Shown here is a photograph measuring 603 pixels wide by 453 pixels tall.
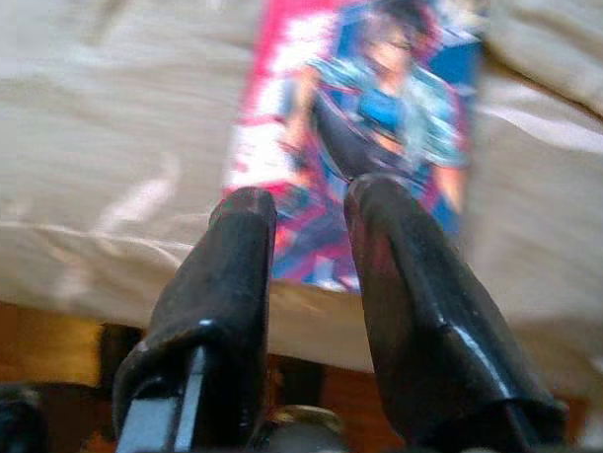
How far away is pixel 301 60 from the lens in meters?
0.265

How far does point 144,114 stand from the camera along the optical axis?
273 millimetres

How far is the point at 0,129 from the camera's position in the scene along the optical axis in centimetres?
27.7

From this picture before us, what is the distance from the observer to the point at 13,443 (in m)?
0.342

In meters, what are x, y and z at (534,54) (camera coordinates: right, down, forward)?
(0.157, -0.116, 0.264)

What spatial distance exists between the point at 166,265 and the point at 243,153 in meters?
0.093

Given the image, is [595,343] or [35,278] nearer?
[595,343]

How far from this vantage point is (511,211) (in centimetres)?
25.9

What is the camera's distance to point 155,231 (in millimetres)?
266

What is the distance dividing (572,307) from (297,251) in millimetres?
178

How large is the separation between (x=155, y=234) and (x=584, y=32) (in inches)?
12.60

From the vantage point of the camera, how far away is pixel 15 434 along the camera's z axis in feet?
1.145

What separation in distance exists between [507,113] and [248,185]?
0.182m

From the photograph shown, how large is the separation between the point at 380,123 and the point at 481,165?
0.246ft

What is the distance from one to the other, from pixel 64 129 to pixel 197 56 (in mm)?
108

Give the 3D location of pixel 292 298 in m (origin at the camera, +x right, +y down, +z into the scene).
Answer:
(-0.006, 0.048, 0.259)

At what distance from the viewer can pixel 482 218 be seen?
261 millimetres

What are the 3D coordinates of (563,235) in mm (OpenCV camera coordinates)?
(168, 6, 252)

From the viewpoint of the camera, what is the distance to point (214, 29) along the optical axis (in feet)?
0.907
